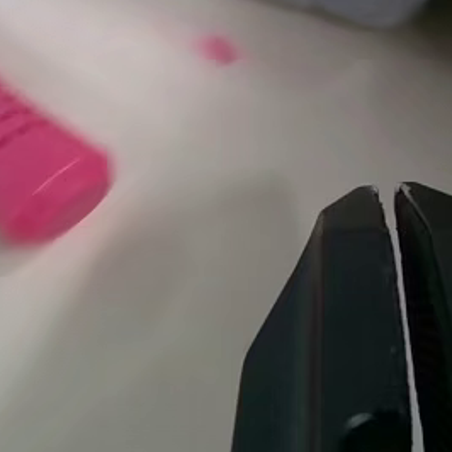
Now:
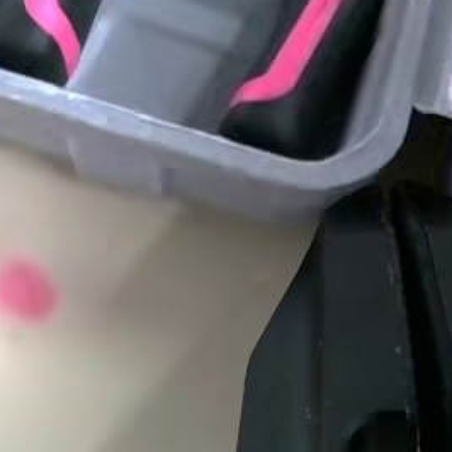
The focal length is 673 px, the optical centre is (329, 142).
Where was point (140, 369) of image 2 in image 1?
[284, 99]
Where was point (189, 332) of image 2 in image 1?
[313, 85]
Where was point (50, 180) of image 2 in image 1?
[237, 0]
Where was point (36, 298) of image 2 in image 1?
[225, 54]
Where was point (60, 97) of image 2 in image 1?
out of view
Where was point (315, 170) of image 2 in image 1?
out of view
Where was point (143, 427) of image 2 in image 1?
[284, 126]
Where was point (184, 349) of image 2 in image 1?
[310, 93]
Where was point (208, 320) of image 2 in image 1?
[325, 80]
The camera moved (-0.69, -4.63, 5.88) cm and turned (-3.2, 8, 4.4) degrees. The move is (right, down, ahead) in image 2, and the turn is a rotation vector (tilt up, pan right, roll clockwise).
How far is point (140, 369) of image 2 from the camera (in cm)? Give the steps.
Same point in image 1: (284, 99)
Lens distortion: small
Without the rotation = (284, 99) rotated by (3.2, -8, -4.4) degrees = (183, 67)
Parallax in y = 67 - 369 = -302 px
Pixels from centre = 67 - 142 = -75 px
Depth = (focal length * move down - pixels from centre * move ahead) / parallax = (673 * (-4.63) - (-75) * 5.88) / (-302) = (-3115.99 - (-441)) / (-302) = -2674.99 / (-302) = 8.9 cm
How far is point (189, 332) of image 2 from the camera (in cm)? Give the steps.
Same point in image 1: (313, 85)
Lens distortion: small
Without the rotation = (313, 85) rotated by (3.2, -8, -4.4) degrees = (212, 51)
Parallax in y = 51 - 332 = -281 px
Pixels from centre = 51 - 142 = -91 px
Depth = (focal length * move down - pixels from centre * move ahead) / parallax = (673 * (-4.63) - (-91) * 5.88) / (-281) = (-3115.99 - (-535.08)) / (-281) = -2580.91 / (-281) = 9.2 cm
